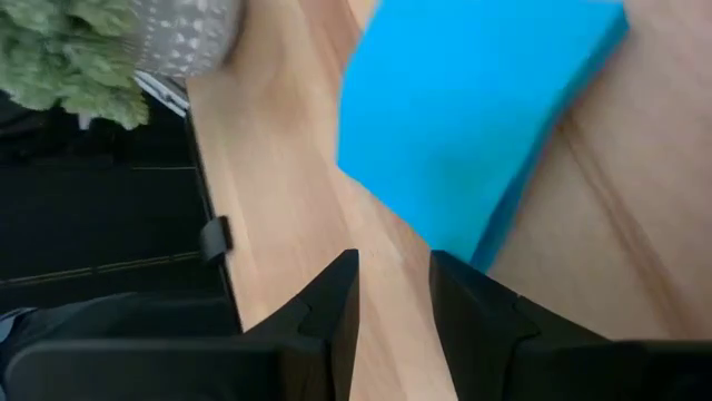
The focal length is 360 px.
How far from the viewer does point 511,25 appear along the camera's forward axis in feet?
0.28

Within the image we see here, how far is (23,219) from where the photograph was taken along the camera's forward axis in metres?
1.32

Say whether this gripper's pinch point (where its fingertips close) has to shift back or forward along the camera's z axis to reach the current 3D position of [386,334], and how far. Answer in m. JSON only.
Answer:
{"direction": "forward", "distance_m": 0.031}

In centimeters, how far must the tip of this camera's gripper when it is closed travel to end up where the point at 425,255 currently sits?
1.9

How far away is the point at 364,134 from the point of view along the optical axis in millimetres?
124

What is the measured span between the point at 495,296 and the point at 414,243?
5.5cm

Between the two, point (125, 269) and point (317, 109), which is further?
point (125, 269)

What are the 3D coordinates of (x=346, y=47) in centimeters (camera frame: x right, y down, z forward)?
(-0.5, -6.3, 14.7)

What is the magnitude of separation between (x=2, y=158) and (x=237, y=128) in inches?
15.33

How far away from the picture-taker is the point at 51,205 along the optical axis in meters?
1.36

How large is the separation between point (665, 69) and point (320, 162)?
0.12 m

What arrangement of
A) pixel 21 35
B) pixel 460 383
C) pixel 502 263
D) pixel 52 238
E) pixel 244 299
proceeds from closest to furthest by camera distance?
pixel 460 383
pixel 502 263
pixel 21 35
pixel 244 299
pixel 52 238

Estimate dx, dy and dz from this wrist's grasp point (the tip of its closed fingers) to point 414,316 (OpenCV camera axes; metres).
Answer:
(0.010, 0.023, 0.020)

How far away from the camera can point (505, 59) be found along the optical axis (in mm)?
88

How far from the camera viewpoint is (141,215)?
1.50 metres

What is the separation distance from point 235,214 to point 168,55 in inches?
4.01

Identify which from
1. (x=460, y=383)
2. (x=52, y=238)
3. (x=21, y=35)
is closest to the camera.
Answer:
(x=460, y=383)

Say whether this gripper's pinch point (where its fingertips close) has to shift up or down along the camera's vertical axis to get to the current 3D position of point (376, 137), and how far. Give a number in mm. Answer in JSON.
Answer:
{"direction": "up", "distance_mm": 40}

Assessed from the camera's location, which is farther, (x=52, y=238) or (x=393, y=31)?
(x=52, y=238)

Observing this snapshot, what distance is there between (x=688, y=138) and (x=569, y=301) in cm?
4.4

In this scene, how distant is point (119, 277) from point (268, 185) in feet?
5.15

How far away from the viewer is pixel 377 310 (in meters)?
0.14

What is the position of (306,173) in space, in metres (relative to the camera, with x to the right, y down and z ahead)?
(-0.025, -0.014, 0.174)

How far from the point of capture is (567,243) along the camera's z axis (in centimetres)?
9.0

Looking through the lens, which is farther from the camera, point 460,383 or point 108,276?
point 108,276

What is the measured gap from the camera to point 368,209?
143mm

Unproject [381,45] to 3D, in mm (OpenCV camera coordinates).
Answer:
(8, -51, 116)
